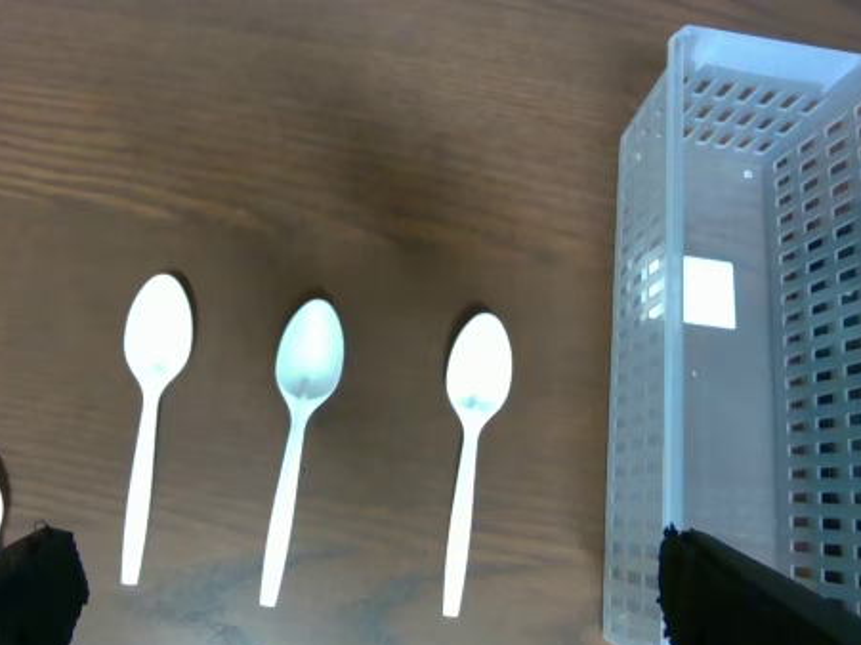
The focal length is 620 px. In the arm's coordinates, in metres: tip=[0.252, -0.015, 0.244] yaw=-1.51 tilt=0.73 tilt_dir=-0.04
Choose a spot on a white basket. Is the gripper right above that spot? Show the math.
White basket: at (776, 439)
Spot straight below the gripper: (319, 529)
Gap right in the picture ≈ 0.271 m
Gap up in the picture ≈ 0.053 m
Picture right, in the arm's axes = (cos(yaw), sin(yaw)) = (cos(-1.51), sin(-1.51)) = (0.061, -0.998)
Picture up, in the arm's axes = (-sin(yaw), cos(yaw)) = (0.998, 0.061)
Move = gap right · picture right + gap up · picture up = 0.271 · (0.061, -0.998) + 0.053 · (0.998, 0.061) = (0.069, -0.267) m
Goal = tip + move = (0.252, -0.015) + (0.069, -0.267) = (0.321, -0.282) m
Distance to move = √(0.069² + (-0.267)²) = 0.276 m
Lined up (within 0.02 m)? 0.276 ≥ 0.02, so no
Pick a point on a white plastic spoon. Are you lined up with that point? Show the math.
White plastic spoon: at (161, 315)
Spot straight below the gripper: (319, 529)
Gap right in the picture ≈ -0.093 m
Gap up in the picture ≈ 0.115 m
Picture right, in the arm's axes = (cos(yaw), sin(yaw)) = (cos(-1.51), sin(-1.51)) = (0.061, -0.998)
Picture up, in the arm's axes = (-sin(yaw), cos(yaw)) = (0.998, 0.061)
Move = gap right · picture right + gap up · picture up = -0.093 · (0.061, -0.998) + 0.115 · (0.998, 0.061) = (0.109, 0.100) m
Goal = tip + move = (0.252, -0.015) + (0.109, 0.100) = (0.361, 0.085) m
Distance to move = √(0.109² + 0.100²) = 0.148 m
Lined up (within 0.02 m)? 0.148 ≥ 0.02, so no
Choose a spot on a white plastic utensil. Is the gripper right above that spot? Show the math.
White plastic utensil: at (310, 346)
Spot straight below the gripper: (319, 529)
Gap right in the picture ≈ -0.009 m
Gap up in the picture ≈ 0.099 m
Picture right, in the arm's axes = (cos(yaw), sin(yaw)) = (cos(-1.51), sin(-1.51)) = (0.061, -0.998)
Picture up, in the arm's axes = (-sin(yaw), cos(yaw)) = (0.998, 0.061)
Move = gap right · picture right + gap up · picture up = -0.009 · (0.061, -0.998) + 0.099 · (0.998, 0.061) = (0.098, 0.015) m
Goal = tip + move = (0.252, -0.015) + (0.098, 0.015) = (0.350, 0.000) m
Distance to move = √(0.098² + 0.015²) = 0.099 m
Lined up (within 0.02 m)? 0.099 ≥ 0.02, so no
